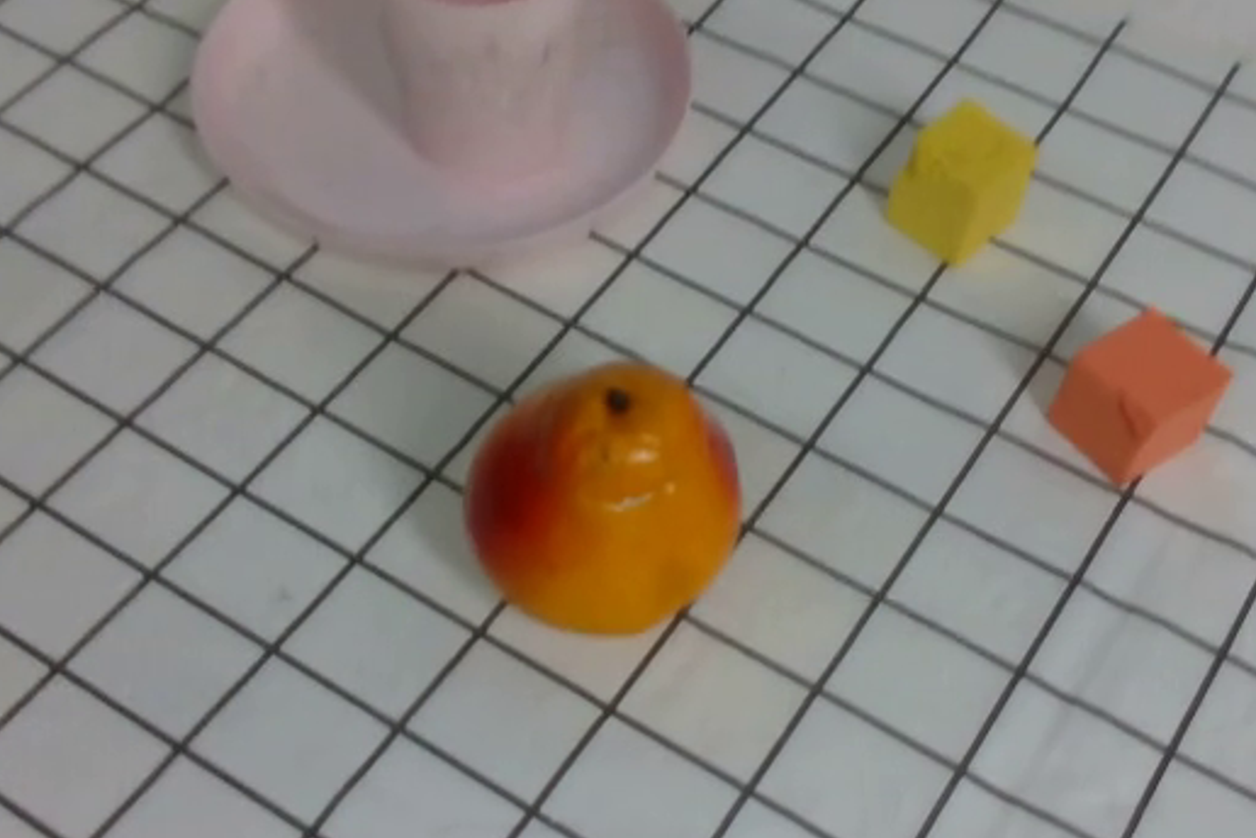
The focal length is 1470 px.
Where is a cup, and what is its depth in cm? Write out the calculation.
Location: (468, 47)
Edges: (397, 79), (575, 79)
Size in the image = 575 - 397 = 178 px
Actual size: about 6.3 cm
Depth = focal length * actual size / size in the image = 1470 * 6.3 / 178 = 52.0 cm
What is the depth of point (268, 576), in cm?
46.8
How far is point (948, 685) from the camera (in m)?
0.45
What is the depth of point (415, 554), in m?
0.47
